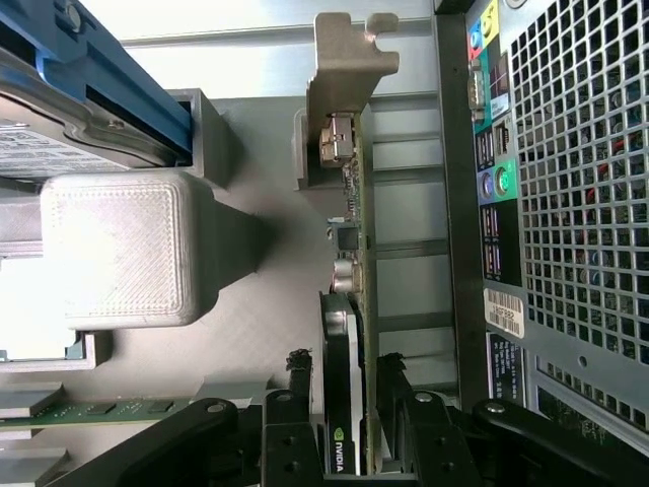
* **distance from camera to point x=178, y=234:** 7 centimeters
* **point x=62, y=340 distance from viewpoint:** 19 centimeters
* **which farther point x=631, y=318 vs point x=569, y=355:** Point x=569, y=355
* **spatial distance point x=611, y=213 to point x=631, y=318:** 3 centimeters
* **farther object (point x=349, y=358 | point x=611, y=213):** Point x=349, y=358
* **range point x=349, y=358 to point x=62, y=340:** 15 centimeters
